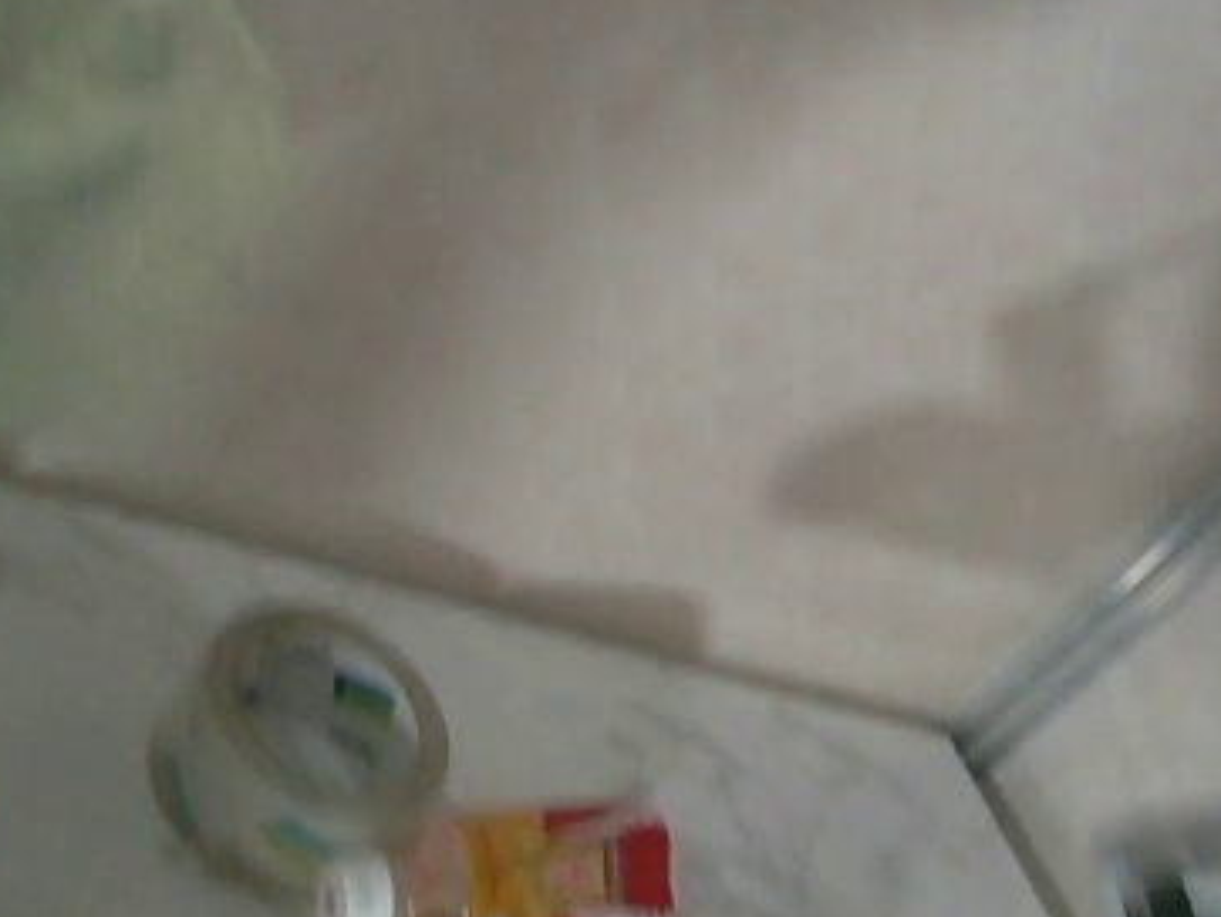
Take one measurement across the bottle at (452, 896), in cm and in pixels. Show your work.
Real size ≈ 13.3 cm
Endpoints: (317, 905), (674, 882)
Size in the image = √((674 - 317)² + (905 - 882)²) = 358 px
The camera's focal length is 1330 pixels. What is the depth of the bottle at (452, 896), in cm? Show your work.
Distance from the camera = focal length · real size / size in the image = 1330 · 13.3 / 358 = 49.4 cm
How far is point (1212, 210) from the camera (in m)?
0.66
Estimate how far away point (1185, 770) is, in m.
0.80
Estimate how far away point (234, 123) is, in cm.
24.7
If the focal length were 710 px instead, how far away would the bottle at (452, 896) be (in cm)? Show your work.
Distance from the camera = focal length · real size / size in the image = 710 · 13.3 / 358 = 26.4 cm
